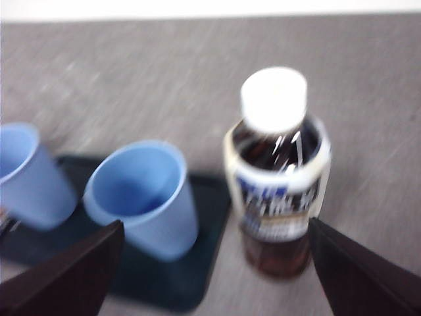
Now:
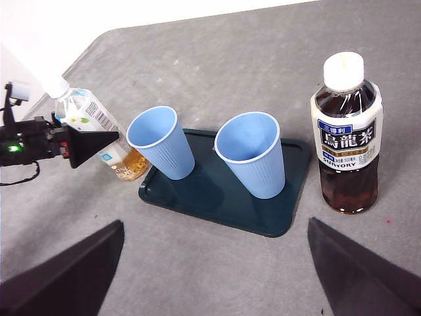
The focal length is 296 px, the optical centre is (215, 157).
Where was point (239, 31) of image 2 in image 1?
[152, 38]
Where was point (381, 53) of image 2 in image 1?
[307, 78]
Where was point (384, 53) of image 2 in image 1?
[310, 78]
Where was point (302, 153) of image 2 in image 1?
[220, 194]
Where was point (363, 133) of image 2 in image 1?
[303, 198]
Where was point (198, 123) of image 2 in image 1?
[89, 145]
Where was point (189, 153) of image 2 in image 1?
[63, 192]
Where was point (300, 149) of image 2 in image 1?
[218, 190]
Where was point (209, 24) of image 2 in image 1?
[117, 27]
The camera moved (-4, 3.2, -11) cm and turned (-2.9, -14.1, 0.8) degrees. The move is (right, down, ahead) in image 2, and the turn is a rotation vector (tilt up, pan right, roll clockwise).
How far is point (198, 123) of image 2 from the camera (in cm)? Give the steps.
Same point in image 1: (89, 145)
Lens distortion: small
Without the rotation = (89, 145) rotated by (2.9, 14.1, -0.8) degrees = (168, 132)
Parallax in x = 168 - 198 = -30 px
Pixels from centre = 168 - 215 = -47 px
Depth = (focal length × move right - pixels from centre × move ahead) / parallax = (296 × (-4) - (-47) × (-11)) / (-30) = (-1184 - 517) / (-30) = -1701 / (-30) = 56.7 cm
